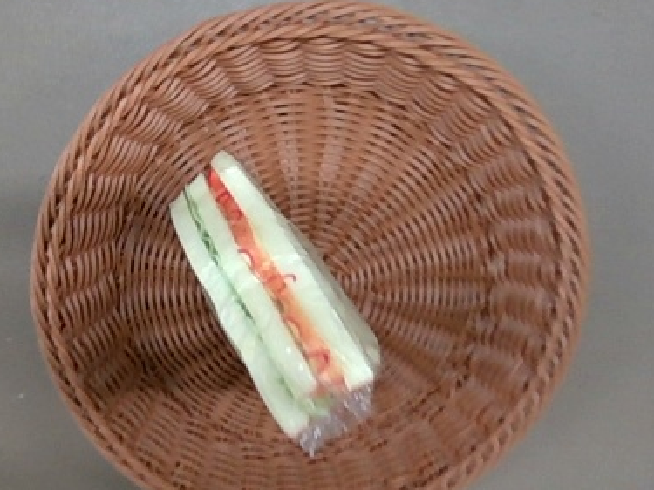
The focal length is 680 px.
The true width of the basket located at column 454, row 239 is 29 centimeters.
The sandwich located at column 271, row 302 is at a depth of 31 centimeters.
The segment joining the basket located at column 454, row 239 and the sandwich located at column 271, row 302 has a length of 14 centimeters.
The distance from the camera to the basket located at column 454, row 239 is 39 centimeters.
